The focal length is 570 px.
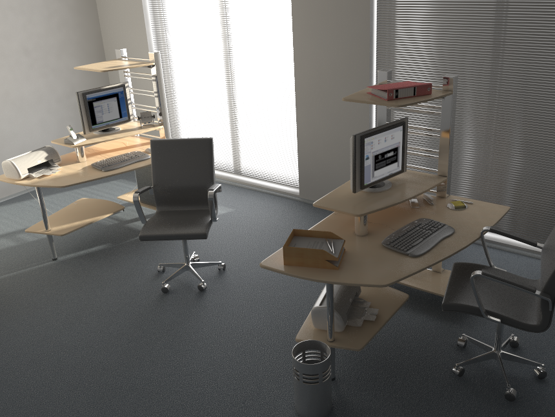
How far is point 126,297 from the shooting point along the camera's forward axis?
14.3 ft

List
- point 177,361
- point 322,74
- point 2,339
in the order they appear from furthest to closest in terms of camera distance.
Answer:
point 322,74
point 2,339
point 177,361

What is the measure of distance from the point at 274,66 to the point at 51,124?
9.09 ft

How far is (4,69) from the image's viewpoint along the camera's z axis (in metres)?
6.02

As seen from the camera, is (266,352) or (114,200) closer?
(266,352)

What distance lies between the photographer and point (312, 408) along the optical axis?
3085 millimetres

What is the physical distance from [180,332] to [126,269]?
3.54 feet

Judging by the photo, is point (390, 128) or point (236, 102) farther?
point (236, 102)

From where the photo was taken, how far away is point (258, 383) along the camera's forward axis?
134 inches

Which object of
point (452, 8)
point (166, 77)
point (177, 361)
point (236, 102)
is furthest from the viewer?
point (166, 77)

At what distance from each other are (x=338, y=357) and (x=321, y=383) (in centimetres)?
56

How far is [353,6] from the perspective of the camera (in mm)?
4745

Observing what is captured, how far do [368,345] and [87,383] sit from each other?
1.74 m

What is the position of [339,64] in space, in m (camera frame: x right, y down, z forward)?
(0.55, -1.27, 5.03)

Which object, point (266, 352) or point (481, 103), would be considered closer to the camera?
point (266, 352)

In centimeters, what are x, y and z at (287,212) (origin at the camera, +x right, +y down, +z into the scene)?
(10, 4, 562)

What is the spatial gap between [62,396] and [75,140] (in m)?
2.38

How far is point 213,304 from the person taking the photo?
421 centimetres

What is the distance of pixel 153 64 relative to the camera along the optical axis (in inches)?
204

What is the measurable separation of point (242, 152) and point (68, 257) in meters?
2.14

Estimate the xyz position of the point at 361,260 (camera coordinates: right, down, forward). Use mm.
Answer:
(466, 291, 3183)

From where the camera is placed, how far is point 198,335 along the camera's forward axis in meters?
3.87

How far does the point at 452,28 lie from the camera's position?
4384 mm
